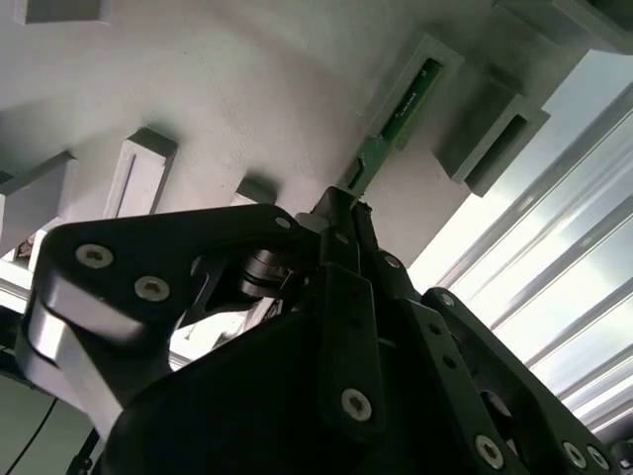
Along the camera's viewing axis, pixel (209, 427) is 5.7 centimeters out.
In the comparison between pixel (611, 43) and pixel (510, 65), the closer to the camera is pixel (611, 43).
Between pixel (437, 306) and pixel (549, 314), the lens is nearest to pixel (437, 306).
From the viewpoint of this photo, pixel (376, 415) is 6.3 centimeters away.
